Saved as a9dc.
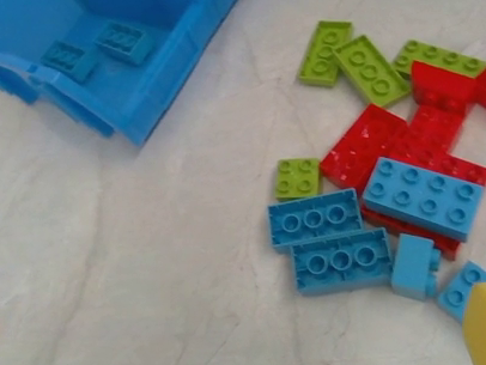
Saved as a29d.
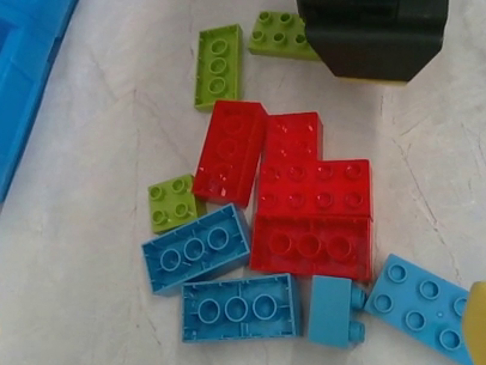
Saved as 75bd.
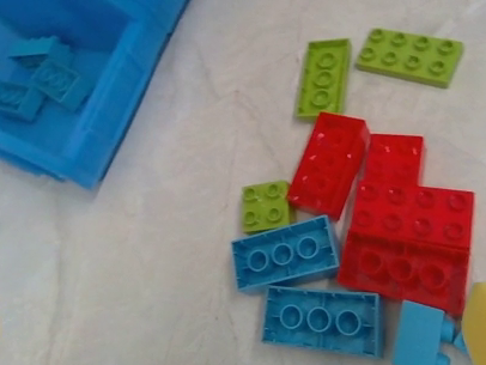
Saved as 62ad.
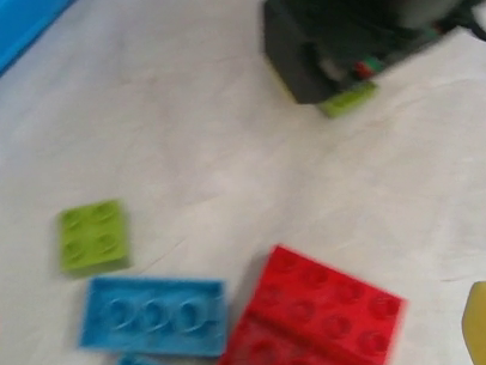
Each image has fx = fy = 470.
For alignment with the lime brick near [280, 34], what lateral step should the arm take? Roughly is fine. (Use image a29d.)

Right: 38 millimetres

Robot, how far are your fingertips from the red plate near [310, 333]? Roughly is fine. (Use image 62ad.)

123 millimetres

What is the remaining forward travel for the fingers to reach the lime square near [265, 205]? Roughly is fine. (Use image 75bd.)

184 millimetres

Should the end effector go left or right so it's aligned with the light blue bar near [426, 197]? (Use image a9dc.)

Right

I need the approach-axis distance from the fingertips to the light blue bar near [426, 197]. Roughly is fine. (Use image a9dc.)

165 millimetres

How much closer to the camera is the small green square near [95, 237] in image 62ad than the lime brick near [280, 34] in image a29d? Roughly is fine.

95 millimetres

